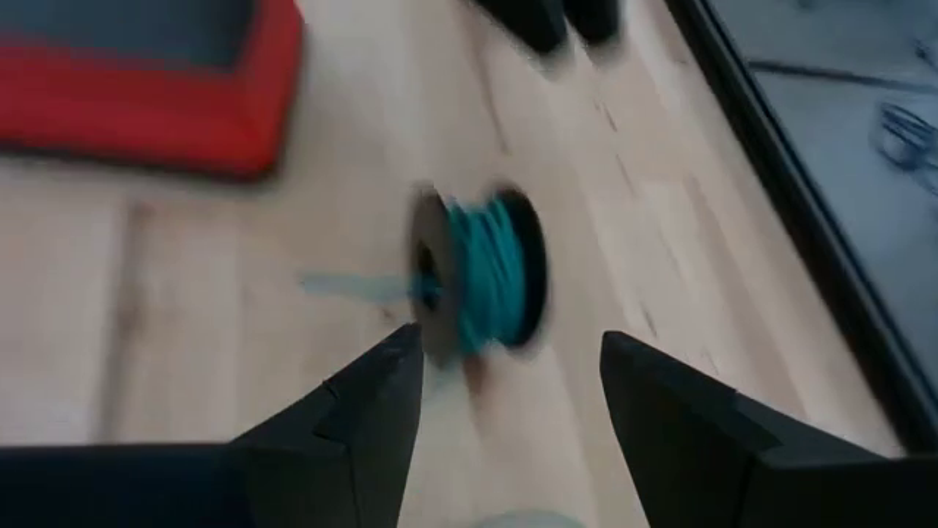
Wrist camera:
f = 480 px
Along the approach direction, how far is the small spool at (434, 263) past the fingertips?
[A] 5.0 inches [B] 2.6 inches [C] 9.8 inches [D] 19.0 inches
[B]

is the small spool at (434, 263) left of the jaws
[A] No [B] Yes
[B]

